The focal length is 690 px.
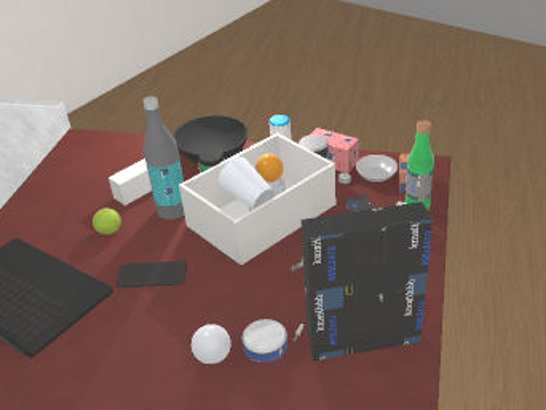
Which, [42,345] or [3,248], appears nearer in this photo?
[42,345]

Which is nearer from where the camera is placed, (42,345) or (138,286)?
(42,345)

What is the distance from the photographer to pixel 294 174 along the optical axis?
172.9 centimetres

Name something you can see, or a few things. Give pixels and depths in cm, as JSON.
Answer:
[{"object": "phone", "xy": [152, 273], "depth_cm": 150.4}, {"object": "cup", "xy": [245, 182], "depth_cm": 151.1}, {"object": "can", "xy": [264, 340], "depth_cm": 129.3}, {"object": "bowl", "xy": [377, 168], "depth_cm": 176.8}]

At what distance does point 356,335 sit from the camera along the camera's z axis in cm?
126.4

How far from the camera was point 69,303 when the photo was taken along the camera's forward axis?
1.444m

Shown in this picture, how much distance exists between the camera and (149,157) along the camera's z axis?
156.4 centimetres

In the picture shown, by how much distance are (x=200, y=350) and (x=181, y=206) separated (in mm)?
481

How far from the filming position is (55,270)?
60.25 inches

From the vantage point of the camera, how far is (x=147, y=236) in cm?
161.8

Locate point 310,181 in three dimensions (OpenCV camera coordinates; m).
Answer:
(0.086, -0.054, 1.557)

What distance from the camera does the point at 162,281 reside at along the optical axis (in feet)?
4.863

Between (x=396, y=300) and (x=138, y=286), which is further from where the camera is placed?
(x=138, y=286)

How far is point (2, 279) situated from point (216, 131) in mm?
685

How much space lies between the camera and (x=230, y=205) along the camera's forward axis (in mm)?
1688

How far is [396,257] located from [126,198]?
803mm

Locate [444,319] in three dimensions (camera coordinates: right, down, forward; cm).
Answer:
(65.0, 43.5, 254.2)

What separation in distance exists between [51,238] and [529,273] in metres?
1.891
